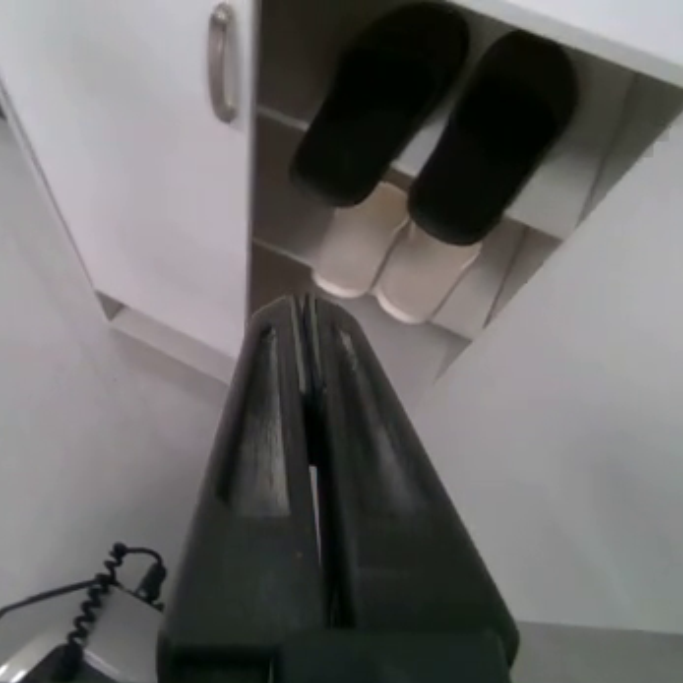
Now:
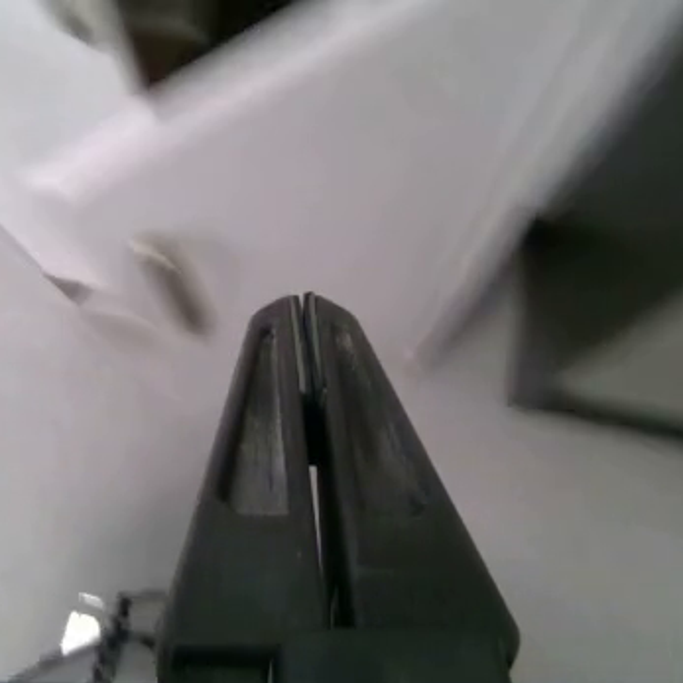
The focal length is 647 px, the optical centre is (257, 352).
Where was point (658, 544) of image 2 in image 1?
[594, 660]
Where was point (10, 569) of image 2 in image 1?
out of view
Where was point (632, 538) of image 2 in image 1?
[572, 649]
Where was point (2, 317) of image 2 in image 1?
[39, 315]
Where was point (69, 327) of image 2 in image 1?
[99, 338]
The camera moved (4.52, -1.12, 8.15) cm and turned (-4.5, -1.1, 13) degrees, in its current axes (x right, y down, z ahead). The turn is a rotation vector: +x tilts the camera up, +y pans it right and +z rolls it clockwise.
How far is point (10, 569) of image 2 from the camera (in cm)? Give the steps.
In image 1: out of view, so can't triangulate
Depth ≈ 106.2 cm
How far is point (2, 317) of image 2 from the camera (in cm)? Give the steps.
In image 1: (39, 315)
Lens distortion: small
With the camera's turn undone = (39, 315) rotated by (4.5, 1.1, -13) degrees = (43, 313)
Disparity in x = 43 − 2 = 41 px
Pixels from centre = 43 − 257 = -214 px
Depth = (focal length × move right − pixels from centre × move ahead) ÷ disparity = (647 × 4.52 − (-214) × 8.15) ÷ 41 = (2924.44 − (-1744.1)) ÷ 41 = 4668.54 ÷ 41 = 113.9 cm
